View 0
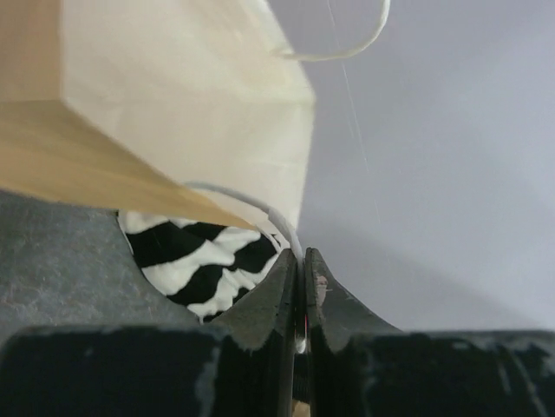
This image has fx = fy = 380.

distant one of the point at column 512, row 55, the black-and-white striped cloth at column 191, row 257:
black-and-white striped cloth at column 191, row 257
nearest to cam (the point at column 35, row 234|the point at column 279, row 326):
point at column 279, row 326
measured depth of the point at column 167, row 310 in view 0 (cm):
56
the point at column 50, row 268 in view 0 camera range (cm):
42
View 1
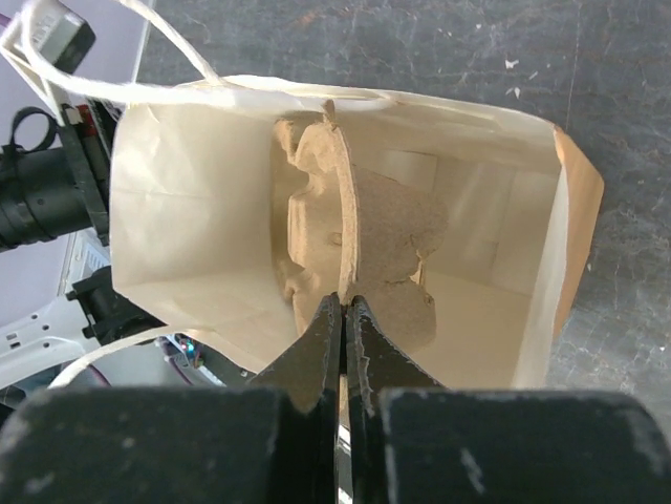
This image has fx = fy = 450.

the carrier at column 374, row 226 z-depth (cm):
16
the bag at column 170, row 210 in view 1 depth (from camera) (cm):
26
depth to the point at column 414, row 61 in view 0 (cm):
43
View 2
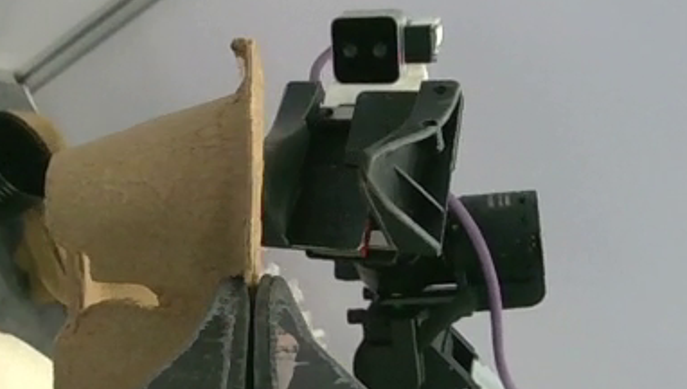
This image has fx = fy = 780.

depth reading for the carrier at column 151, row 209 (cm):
17
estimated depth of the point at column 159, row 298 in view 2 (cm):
17
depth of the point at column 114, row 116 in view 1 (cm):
29
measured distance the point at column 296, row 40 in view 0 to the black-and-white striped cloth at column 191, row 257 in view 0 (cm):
31
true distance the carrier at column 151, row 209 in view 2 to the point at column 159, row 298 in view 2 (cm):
2
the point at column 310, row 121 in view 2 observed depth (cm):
43
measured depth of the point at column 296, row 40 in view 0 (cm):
47
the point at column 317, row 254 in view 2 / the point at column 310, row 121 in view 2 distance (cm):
7
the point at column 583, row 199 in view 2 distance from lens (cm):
83
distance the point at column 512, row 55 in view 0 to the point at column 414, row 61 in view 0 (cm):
10
